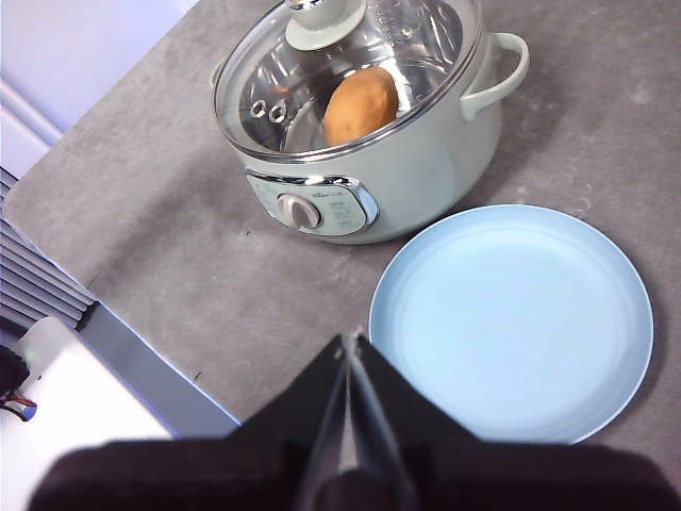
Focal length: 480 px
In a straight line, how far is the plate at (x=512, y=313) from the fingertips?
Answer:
27.5 centimetres
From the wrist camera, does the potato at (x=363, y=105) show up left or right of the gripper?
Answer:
Right
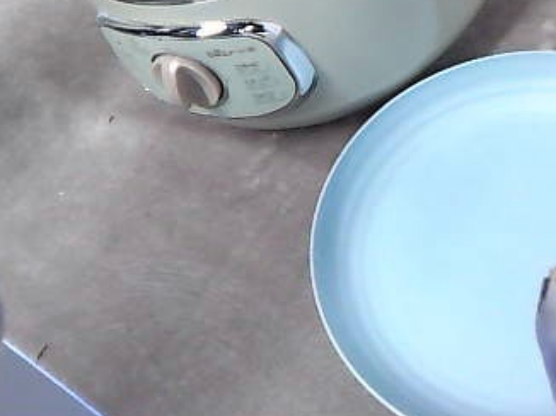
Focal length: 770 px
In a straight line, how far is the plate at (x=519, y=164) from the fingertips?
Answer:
28.8 centimetres
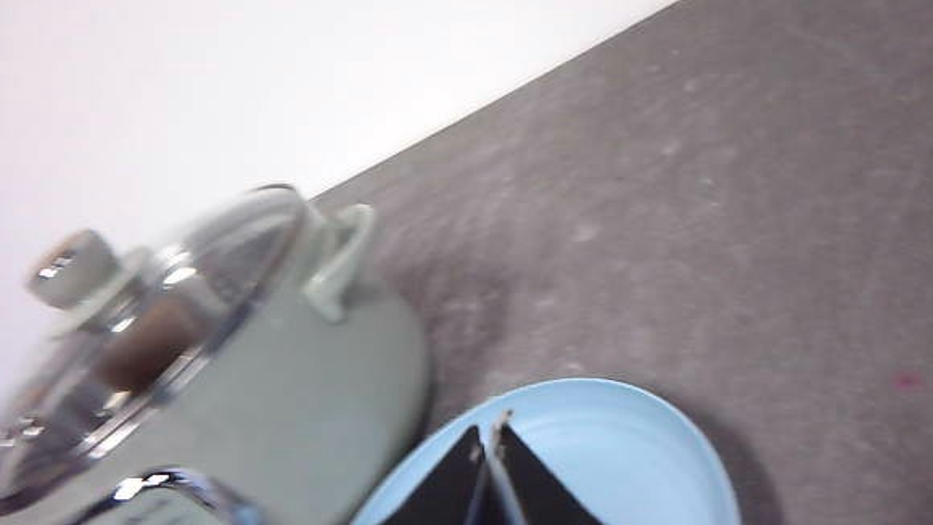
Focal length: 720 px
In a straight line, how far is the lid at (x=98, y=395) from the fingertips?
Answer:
40.5 centimetres
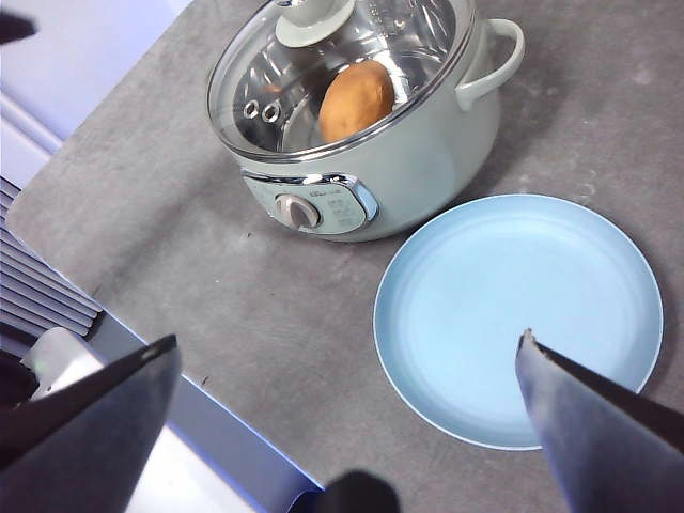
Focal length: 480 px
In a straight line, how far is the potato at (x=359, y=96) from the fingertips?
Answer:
32.2 centimetres
